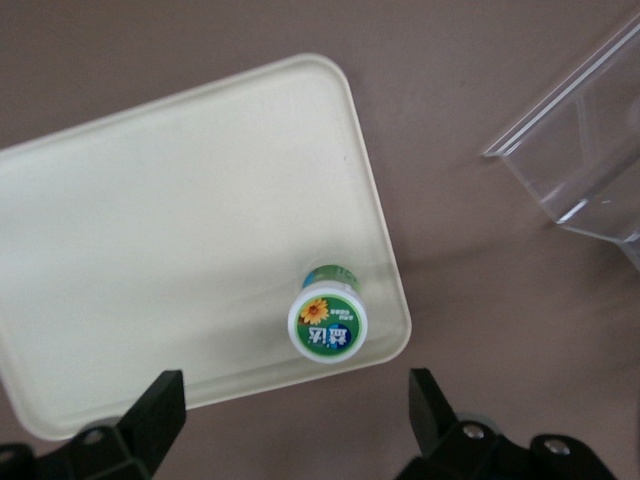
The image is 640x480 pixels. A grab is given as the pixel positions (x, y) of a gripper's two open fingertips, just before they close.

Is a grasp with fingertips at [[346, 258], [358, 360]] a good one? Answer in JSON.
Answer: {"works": true}

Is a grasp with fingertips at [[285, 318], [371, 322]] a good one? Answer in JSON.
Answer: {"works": true}

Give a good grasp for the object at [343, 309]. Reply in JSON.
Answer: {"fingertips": [[279, 308], [378, 318]]}

